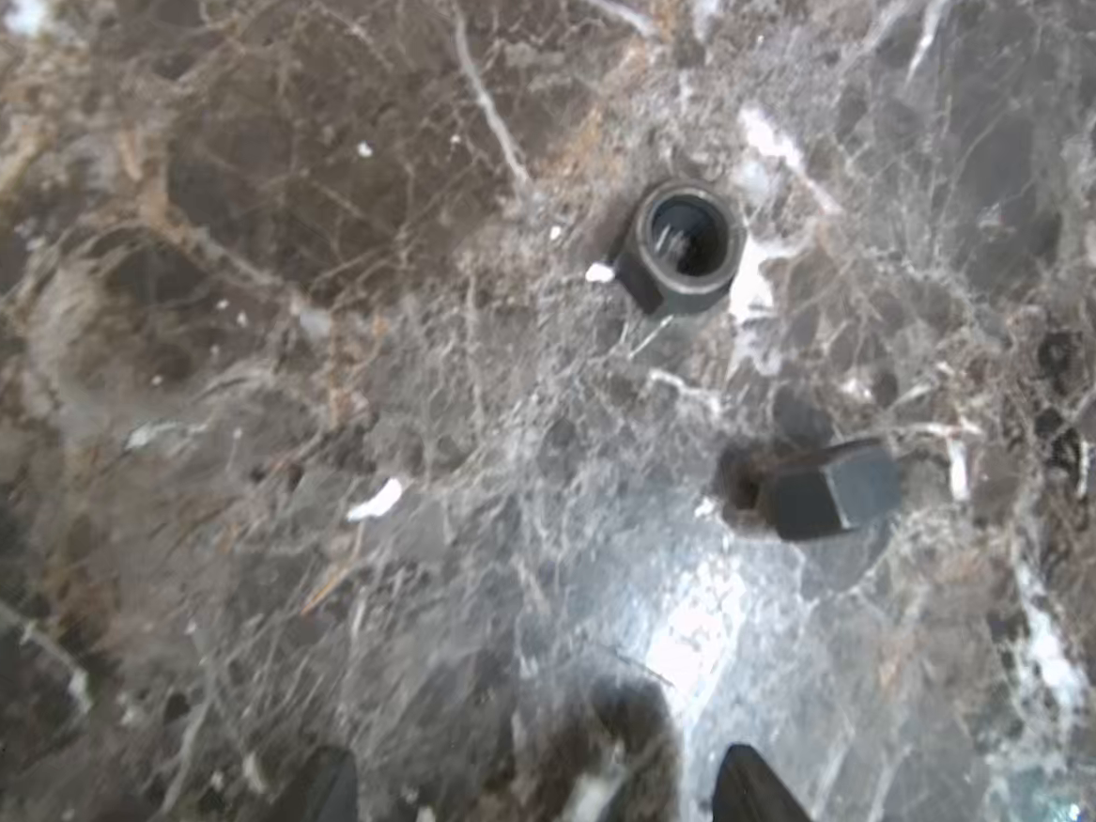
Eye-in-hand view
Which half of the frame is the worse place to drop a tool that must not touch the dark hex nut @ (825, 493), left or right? right
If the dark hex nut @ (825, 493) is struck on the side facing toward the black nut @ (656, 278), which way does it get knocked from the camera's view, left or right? right
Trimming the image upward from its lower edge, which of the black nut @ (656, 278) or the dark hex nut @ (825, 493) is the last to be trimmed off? the black nut
